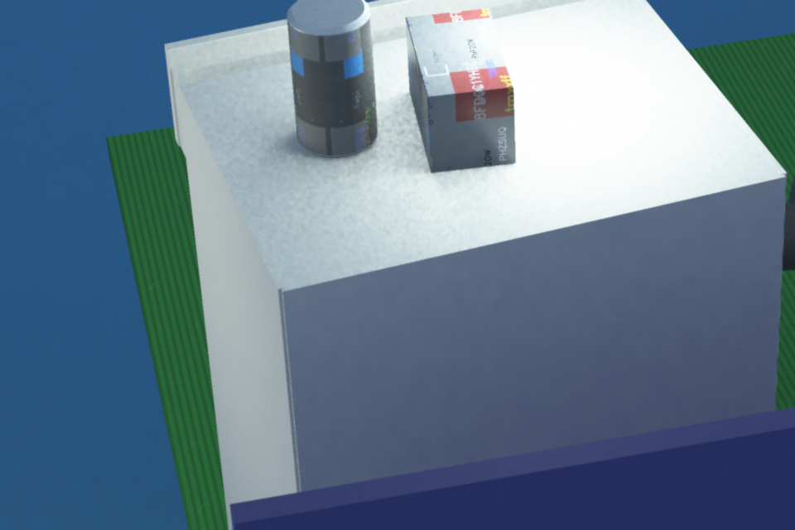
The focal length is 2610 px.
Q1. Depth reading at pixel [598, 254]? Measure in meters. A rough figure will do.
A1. 2.0 meters

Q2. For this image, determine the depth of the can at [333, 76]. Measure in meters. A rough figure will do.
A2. 2.1 meters

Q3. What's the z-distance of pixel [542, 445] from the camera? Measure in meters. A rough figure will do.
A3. 2.1 meters

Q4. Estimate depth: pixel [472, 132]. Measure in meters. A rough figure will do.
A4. 2.1 meters

